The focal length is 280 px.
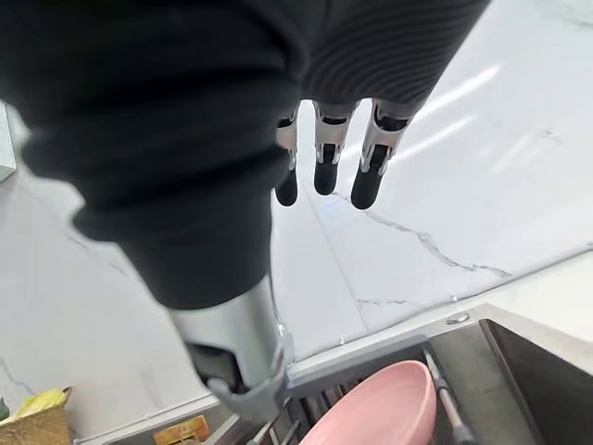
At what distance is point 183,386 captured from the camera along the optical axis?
59.7cm

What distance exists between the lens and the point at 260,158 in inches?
2.03

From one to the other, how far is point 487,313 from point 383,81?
361 mm

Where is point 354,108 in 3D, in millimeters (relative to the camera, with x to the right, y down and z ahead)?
(26, -50, 112)

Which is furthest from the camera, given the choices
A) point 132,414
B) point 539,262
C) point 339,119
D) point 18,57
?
point 132,414

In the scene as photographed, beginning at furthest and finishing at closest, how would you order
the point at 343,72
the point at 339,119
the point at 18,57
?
the point at 339,119, the point at 343,72, the point at 18,57

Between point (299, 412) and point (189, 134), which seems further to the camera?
point (299, 412)

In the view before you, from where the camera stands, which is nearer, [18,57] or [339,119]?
[18,57]

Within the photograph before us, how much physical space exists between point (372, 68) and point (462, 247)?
0.492 meters

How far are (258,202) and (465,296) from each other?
522 millimetres

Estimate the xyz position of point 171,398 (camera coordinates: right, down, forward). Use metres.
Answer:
(-0.252, 0.352, 0.602)

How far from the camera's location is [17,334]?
76.3 centimetres

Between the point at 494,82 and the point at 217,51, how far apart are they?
0.639m

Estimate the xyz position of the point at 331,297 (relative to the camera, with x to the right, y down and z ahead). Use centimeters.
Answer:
(8.0, 11.9, 53.0)

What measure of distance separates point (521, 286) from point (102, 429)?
89.4 centimetres

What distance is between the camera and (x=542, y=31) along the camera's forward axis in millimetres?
482

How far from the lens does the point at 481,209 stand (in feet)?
1.560

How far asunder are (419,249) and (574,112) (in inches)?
13.28

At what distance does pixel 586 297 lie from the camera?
0.319 metres

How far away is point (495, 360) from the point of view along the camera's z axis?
294 millimetres

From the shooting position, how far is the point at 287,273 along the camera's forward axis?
562 mm

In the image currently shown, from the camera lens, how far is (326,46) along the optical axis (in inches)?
2.46

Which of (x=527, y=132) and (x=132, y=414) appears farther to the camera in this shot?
(x=132, y=414)
